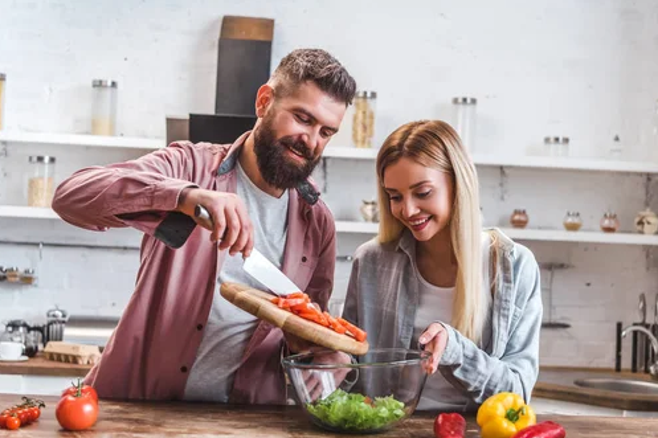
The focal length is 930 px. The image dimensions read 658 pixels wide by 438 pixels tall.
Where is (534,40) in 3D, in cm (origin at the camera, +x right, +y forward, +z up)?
(111, 507, 97)

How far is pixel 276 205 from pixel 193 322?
16.2 inches

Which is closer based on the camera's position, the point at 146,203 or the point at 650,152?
the point at 146,203

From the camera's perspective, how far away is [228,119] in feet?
14.0

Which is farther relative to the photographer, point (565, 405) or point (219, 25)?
point (219, 25)

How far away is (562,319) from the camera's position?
5043 mm

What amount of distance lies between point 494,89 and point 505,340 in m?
2.78

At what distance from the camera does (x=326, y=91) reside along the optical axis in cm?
245

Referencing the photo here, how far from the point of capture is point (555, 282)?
5.05 m

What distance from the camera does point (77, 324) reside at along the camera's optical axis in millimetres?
4474

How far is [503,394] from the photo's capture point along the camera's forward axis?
2134 millimetres

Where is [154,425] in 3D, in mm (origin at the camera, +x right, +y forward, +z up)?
(-392, 2099, -464)

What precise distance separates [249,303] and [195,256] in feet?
1.31

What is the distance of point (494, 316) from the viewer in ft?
8.23

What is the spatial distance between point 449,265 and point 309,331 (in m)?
0.67

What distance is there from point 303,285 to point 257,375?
0.93ft

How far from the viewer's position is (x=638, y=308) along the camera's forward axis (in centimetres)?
507

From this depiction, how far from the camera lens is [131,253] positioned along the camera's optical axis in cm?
486

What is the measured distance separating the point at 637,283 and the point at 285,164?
3.18 meters

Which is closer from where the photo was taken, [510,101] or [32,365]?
[32,365]

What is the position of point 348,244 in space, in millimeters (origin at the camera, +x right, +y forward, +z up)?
(106, 5007, -135)

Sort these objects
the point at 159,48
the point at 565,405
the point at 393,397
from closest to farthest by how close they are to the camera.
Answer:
the point at 393,397
the point at 565,405
the point at 159,48

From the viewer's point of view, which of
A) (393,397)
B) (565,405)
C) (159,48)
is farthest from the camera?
(159,48)
